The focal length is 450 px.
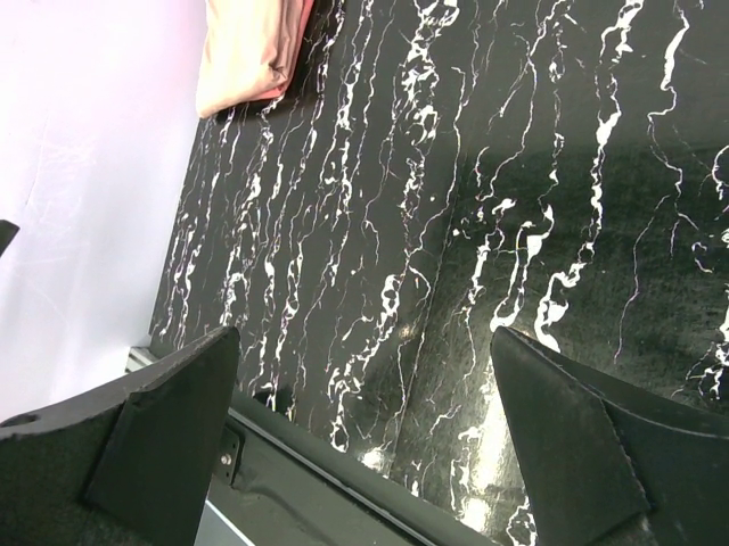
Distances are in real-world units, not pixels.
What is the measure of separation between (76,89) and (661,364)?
0.877 meters

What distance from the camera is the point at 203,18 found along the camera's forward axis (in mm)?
844

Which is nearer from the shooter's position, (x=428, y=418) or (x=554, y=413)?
(x=554, y=413)

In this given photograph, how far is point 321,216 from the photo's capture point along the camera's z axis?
57.2 cm

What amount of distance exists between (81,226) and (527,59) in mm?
740

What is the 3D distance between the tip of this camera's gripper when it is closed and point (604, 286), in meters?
0.273

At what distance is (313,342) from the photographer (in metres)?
0.545

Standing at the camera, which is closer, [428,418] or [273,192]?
[428,418]

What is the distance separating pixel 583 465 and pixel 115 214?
2.882 feet

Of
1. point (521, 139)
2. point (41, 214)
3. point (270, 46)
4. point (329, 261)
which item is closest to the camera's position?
point (521, 139)

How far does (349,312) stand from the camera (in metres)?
0.515

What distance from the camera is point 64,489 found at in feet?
0.213

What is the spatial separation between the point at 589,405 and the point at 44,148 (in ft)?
2.838

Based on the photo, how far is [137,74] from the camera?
2.551 feet

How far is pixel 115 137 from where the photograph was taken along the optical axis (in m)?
0.771

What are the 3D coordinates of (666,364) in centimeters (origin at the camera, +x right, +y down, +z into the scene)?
(21.2, 6.2, 31.4)

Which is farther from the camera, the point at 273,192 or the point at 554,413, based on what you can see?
the point at 273,192

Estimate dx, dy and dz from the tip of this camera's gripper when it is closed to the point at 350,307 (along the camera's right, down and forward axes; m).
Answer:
(-0.020, 0.015, 0.367)

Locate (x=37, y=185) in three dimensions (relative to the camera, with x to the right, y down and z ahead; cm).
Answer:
(-53.1, -14.7, 70.6)

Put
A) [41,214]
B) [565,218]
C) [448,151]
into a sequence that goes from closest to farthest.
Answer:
[565,218], [448,151], [41,214]

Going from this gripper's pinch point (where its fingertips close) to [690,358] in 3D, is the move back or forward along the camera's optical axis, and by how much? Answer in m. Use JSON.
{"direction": "forward", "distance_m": 0.156}

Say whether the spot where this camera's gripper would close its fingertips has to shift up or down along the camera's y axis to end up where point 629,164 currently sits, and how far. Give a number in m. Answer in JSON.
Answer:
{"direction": "up", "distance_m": 0.109}

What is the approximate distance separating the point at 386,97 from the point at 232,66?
295 millimetres

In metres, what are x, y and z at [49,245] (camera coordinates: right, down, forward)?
(-0.532, -0.055, 0.734)

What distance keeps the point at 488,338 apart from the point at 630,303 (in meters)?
0.119

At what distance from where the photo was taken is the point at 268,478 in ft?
1.822

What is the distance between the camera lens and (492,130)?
1.422ft
